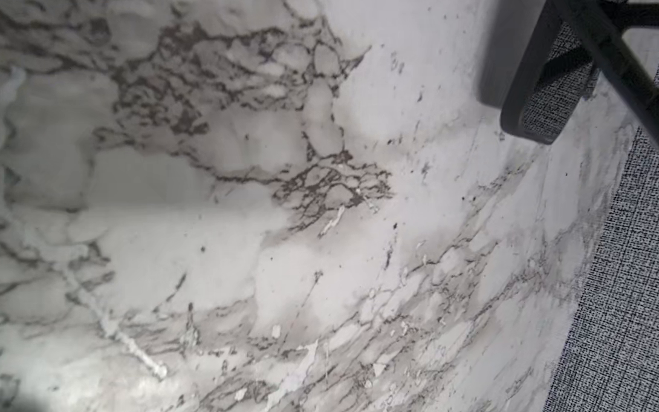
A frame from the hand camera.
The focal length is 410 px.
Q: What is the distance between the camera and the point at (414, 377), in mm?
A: Approximately 246 millimeters.
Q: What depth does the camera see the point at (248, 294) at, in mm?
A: It's roughly 128 millimeters from the lens.
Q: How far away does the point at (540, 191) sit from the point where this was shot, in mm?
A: 347 millimeters.
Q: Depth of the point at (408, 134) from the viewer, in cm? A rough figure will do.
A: 18 centimeters.
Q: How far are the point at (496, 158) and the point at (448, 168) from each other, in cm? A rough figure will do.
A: About 6 centimeters.
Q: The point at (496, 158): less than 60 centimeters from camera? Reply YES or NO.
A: YES.
